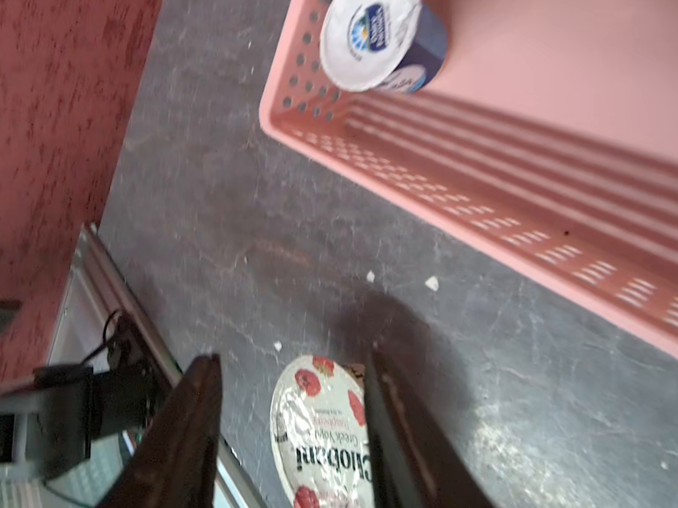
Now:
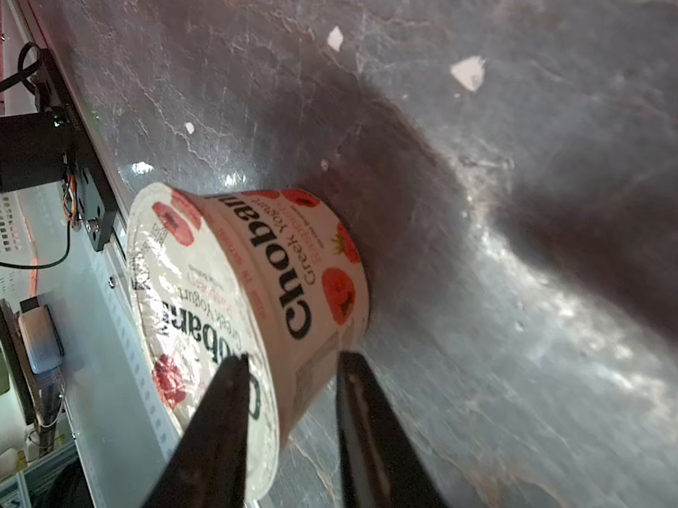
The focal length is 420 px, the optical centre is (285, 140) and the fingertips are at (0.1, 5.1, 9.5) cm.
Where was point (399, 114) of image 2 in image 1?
[408, 307]
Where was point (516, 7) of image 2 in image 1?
[442, 256]
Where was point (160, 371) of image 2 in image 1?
[300, 498]
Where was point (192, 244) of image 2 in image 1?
[319, 392]
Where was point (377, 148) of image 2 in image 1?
[401, 327]
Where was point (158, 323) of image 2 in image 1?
[294, 464]
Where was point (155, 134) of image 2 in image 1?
[245, 358]
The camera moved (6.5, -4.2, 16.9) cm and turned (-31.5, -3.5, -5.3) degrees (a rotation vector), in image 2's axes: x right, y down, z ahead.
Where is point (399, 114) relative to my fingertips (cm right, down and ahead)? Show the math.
In image 1: (408, 307)
Lens distortion: small, but non-square pixels can throw off triangulation
Depth ~ 13.1 cm
Right of the camera = (x - centre x) * depth / focal length = (399 - 285) * 13.1 / 420 = 3.6 cm
Down from the camera = (y - centre y) * depth / focal length = (114 - 140) * 13.1 / 420 = -0.8 cm
Offset = (right, down, depth) - fingertips = (3.6, -0.8, 13.1) - (0.1, 5.1, 9.5) = (3.5, -5.9, 3.6) cm
Would closing now pinch that exact spot? no
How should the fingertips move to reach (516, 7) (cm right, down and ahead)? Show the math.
In image 1: (442, 256)
Lens distortion: small, but non-square pixels can throw off triangulation
Depth ~ 10.1 cm
Right of the camera ~ 5.6 cm
Down from the camera ~ -3.0 cm
Offset = (right, down, depth) - fingertips = (5.6, -3.0, 10.1) - (0.1, 5.1, 9.5) = (5.5, -8.1, 0.6) cm
Would closing now pinch that exact spot? no
